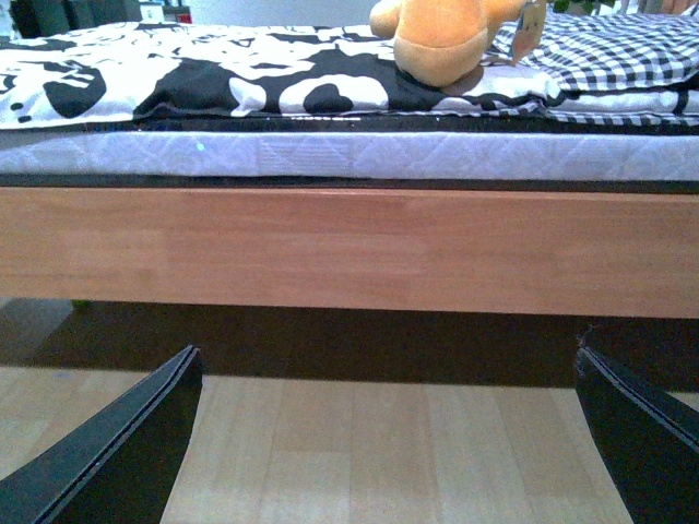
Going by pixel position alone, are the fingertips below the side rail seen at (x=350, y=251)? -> Yes.
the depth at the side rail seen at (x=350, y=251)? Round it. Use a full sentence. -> In this image, the depth of the side rail seen at (x=350, y=251) is roughly 55 centimeters.
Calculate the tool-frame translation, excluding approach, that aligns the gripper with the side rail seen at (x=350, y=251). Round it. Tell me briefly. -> It's 1 centimeter to the left and 19 centimeters down.
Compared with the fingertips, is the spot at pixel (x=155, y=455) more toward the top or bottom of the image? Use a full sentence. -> The spot at pixel (x=155, y=455) is closer to the bottom edge than the fingertips.
